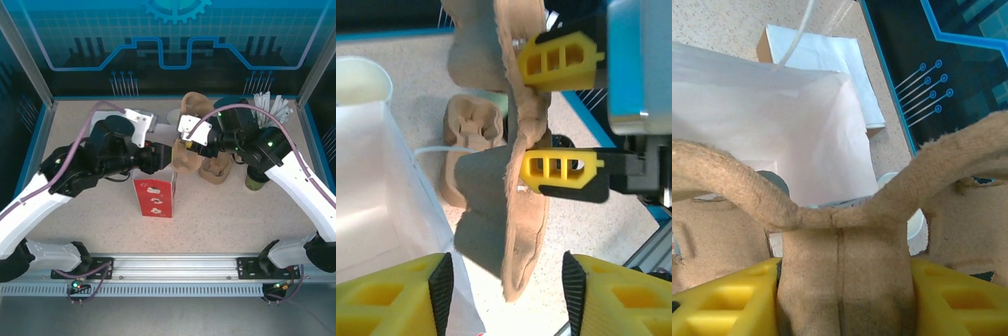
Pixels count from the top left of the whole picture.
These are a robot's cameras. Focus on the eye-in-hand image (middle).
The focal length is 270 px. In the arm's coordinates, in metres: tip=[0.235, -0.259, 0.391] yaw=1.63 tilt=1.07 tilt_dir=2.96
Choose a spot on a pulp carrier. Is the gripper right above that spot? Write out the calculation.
Pulp carrier: pixel (522, 209)
Where the gripper would land: (404, 315)
Offset right in the image ≈ 0.042 m
Offset up in the image ≈ 0.057 m
Image right, in the arm's axes = (cos(yaw), sin(yaw)) = (cos(1.63), sin(1.63)) = (-0.059, 0.998)
Image up, in the arm's axes = (-sin(yaw), cos(yaw)) = (-0.998, -0.059)
Move = offset right × image right + offset up × image up = 0.042 × (-0.059, 0.998) + 0.057 × (-0.998, -0.059) = (-0.059, 0.039) m
Target = tip + move = (0.235, -0.259) + (-0.059, 0.039) = (0.176, -0.220) m
Length of the move = √((-0.059)² + 0.039²) = 0.071 m
Lined up (within 0.02 m)? 0.071 ≥ 0.02, so no
